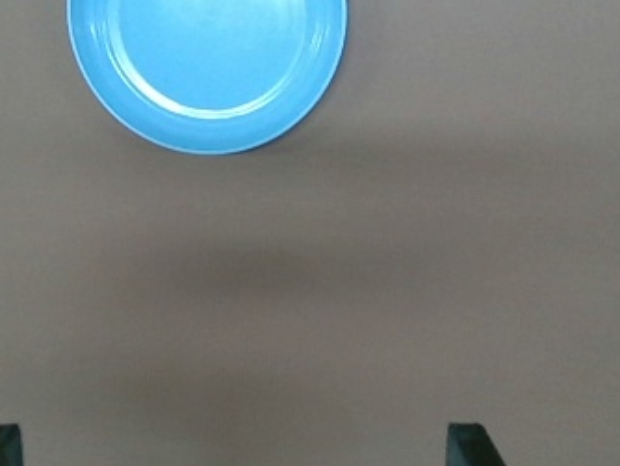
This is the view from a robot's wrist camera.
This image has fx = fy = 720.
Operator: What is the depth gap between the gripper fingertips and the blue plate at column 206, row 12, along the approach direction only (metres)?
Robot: 0.373 m
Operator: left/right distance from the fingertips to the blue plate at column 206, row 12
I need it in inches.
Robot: 1.8 in left
